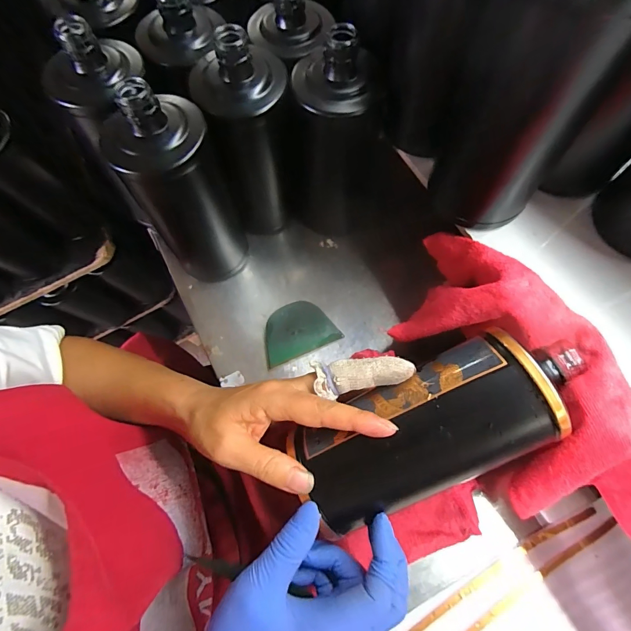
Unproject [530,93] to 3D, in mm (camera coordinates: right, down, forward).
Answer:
(124, -128, 209)

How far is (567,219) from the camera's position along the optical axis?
295mm

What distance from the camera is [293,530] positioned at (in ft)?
0.704

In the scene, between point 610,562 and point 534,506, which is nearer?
point 534,506

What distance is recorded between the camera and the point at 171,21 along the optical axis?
0.981 feet

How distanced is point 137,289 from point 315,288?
0.435 meters

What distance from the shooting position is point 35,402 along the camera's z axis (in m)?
0.247

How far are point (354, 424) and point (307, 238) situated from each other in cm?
26.5

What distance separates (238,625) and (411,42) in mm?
386

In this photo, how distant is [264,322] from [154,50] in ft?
0.857

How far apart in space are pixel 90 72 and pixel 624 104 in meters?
0.383

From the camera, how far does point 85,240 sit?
53.8cm

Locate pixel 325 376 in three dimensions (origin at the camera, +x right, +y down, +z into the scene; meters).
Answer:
(0.006, 0.042, 0.245)

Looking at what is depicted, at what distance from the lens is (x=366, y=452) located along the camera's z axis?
0.247 meters

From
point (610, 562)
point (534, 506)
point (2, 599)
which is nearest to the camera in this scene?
point (2, 599)

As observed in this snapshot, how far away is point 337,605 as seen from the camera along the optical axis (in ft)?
0.660

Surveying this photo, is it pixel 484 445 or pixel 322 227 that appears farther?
pixel 322 227

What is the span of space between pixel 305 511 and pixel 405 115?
303 mm

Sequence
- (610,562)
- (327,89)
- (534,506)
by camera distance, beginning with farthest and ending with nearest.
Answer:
(610,562) → (327,89) → (534,506)

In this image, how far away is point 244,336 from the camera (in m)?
0.386

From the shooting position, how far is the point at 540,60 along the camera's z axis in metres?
0.191

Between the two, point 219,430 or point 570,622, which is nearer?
point 219,430

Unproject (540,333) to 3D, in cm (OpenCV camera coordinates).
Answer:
(14.8, 1.2, 23.8)
